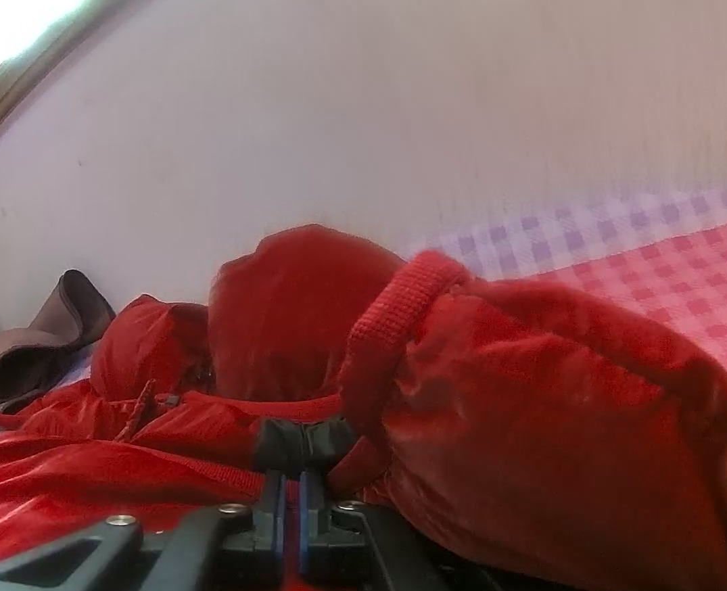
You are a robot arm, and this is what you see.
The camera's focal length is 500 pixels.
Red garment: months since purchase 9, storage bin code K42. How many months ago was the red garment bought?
9 months ago

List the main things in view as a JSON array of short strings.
["red garment", "pale wall", "pink and purple checked fabric", "dark grey-brown material", "black gripper jaws"]

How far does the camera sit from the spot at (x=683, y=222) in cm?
~30.8 centimeters

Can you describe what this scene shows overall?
A puffy red garment with ribbed trim lies in a heap in front of a plain pale wall, with the gripper's dark jaws reaching in from the bottom. Checked fabric in pink and purple shows behind it on the right, and a dark grey-brown piece of material sits at the left.

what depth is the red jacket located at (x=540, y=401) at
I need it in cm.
~6.2 centimeters

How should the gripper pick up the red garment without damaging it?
Pinch a thick fold of the fabric gently and lift slowly so it doesn't snag or tear.

